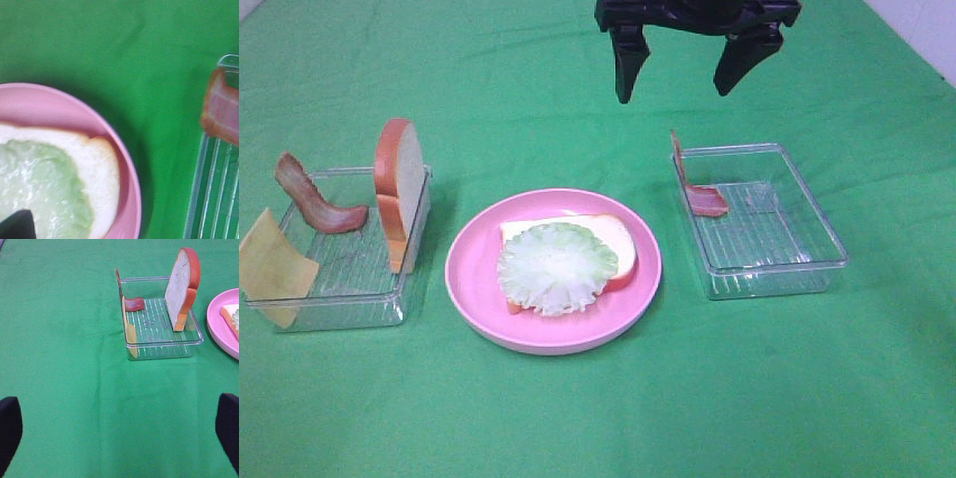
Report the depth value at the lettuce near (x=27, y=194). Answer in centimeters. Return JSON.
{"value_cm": 28.4}
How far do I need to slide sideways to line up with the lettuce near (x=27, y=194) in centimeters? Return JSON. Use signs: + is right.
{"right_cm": -10.1}
